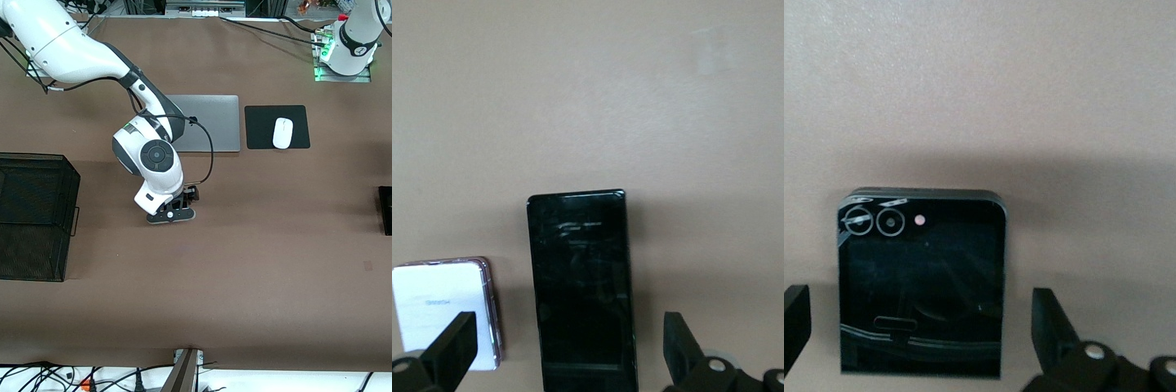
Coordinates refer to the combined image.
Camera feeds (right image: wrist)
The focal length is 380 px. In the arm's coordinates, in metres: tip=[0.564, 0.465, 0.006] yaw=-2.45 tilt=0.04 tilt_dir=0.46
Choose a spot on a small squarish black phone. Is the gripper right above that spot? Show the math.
Small squarish black phone: pixel (923, 286)
Where the gripper would land: (924, 296)
Error right in the picture ≈ -0.001 m
Error up in the picture ≈ 0.007 m
Picture right, in the arm's axes = (cos(yaw), sin(yaw)) = (cos(-2.45), sin(-2.45)) = (-0.770, -0.638)
Picture up, in the arm's axes = (-sin(yaw), cos(yaw)) = (0.638, -0.770)
Move = error right × picture right + error up × picture up = -0.001 × (-0.770, -0.638) + 0.007 × (0.638, -0.770) = (0.005, -0.005) m
Goal = tip + move = (0.564, 0.465) + (0.005, -0.005) = (0.569, 0.460) m
Length of the move = √(0.005² + (-0.005)²) = 0.007 m
Lined up (within 0.02 m)? 0.007 < 0.02, so yes
